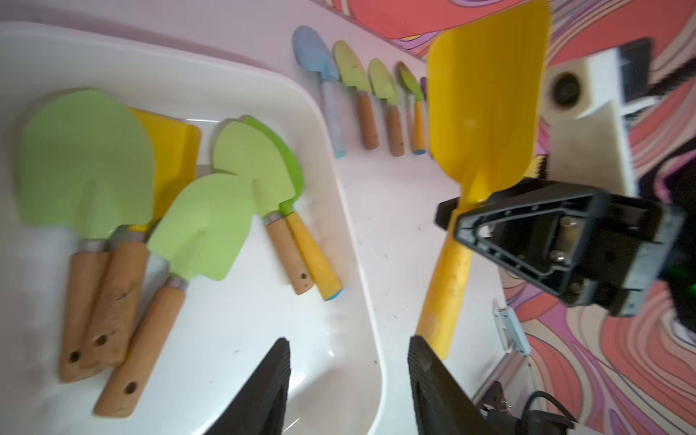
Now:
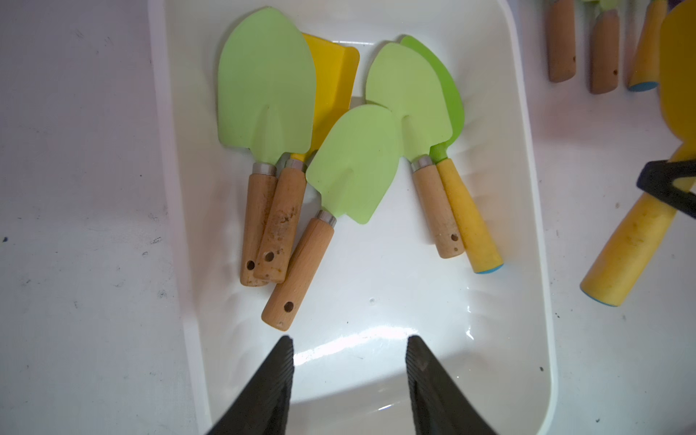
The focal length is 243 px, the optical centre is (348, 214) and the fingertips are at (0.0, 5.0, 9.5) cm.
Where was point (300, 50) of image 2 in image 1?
[132, 128]
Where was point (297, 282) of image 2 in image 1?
[141, 358]
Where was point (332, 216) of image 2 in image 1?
[183, 281]
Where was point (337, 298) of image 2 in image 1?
[196, 360]
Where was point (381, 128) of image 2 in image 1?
[233, 191]
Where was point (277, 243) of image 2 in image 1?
[111, 323]
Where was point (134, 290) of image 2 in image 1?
out of view
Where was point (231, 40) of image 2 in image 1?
[35, 114]
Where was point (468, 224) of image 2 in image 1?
[314, 262]
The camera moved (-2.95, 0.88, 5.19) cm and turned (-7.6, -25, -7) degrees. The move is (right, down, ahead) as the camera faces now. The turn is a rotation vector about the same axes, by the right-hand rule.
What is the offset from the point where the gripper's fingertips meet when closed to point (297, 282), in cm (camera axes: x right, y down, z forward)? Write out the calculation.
In image 1: (141, 358)
Lens distortion: small
Without the rotation = (141, 358) rotated by (7.6, 25, 7) degrees = (277, 279)
Shift in x = 277 - 297 = -20 px
Pixels from centre = 277 - 348 = -71 px
Depth = (focal length * move right - pixels from centre * move ahead) / shift = (243 * (-2.95) - (-71) * 5.19) / (-20) = (-716.85 - (-368.49)) / (-20) = -348.36 / (-20) = 17.4 cm
Right of the camera ~ -3.7 cm
Down from the camera ~ 4.6 cm
From the fingertips = (right, down, depth) - fingertips = (-3.7, 4.6, 17.4) - (0.0, 5.0, 9.5) = (-3.7, -0.4, 7.9) cm
Between the fingers? no
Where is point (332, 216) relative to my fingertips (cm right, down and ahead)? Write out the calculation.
In image 1: (183, 281)
Lens distortion: small
Without the rotation = (183, 281) rotated by (7.6, 25, 7) degrees = (307, 228)
Shift in x = 307 - 332 = -25 px
Pixels from centre = 307 - 348 = -41 px
Depth = (focal length * move right - pixels from centre * move ahead) / shift = (243 * (-2.95) - (-41) * 5.19) / (-25) = (-716.85 - (-212.79)) / (-25) = -504.06 / (-25) = 20.2 cm
Right of the camera = (x - centre x) * depth / focal length = (332 - 348) * 20.2 / 243 = -1.3 cm
Down from the camera = (y - centre y) * depth / focal length = (216 - 214) * 20.2 / 243 = 0.2 cm
From the fingertips = (right, down, depth) - fingertips = (-1.3, 0.2, 20.2) - (0.0, 5.0, 9.5) = (-1.3, -4.8, 10.7) cm
Between the fingers? no
